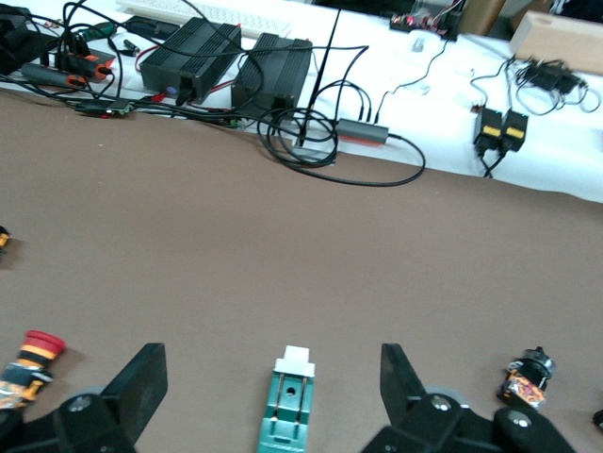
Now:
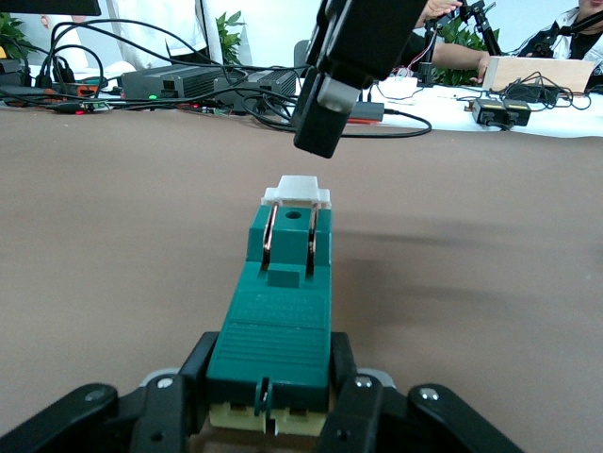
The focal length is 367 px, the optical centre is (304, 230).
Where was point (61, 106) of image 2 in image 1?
[89, 109]
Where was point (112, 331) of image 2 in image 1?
[192, 438]
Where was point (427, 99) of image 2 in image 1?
[443, 75]
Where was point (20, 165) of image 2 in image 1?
[85, 230]
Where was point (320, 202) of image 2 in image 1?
[308, 377]
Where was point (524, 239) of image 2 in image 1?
[441, 356]
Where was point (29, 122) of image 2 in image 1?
[67, 138]
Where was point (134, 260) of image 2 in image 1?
[193, 370]
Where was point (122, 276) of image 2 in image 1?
[188, 387]
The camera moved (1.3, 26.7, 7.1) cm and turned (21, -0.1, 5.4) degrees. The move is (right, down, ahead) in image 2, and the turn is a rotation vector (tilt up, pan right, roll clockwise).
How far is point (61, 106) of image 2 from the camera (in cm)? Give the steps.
Match in image 1: (89, 109)
Lens distortion: small
Corrected for the turn = (89, 109) rotated by (-21, 0.1, -5.4) degrees = (95, 267)
Parallax in y = 267 - 106 = 161 px
Pixels from centre = 267 - 230 = 37 px
Depth = (focal length · move down - pixels from centre · move ahead) / parallax = (367 · 26.7 - 37 · 7.1) / 161 = (9798.9 - 262.7) / 161 = 9536.2 / 161 = 59.2 cm
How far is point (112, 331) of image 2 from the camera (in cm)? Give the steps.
Match in image 1: (192, 438)
Lens distortion: small
Corrected for the turn = (192, 438) rotated by (-21, 0.1, -5.4) degrees = (186, 691)
Parallax in y = 691 - 331 = 360 px
Pixels from centre = 691 - 230 = 461 px
Depth = (focal length · move down - pixels from centre · move ahead) / parallax = (367 · 26.7 - 461 · 7.1) / 360 = (9798.9 - 3273.1) / 360 = 6525.8 / 360 = 18.1 cm
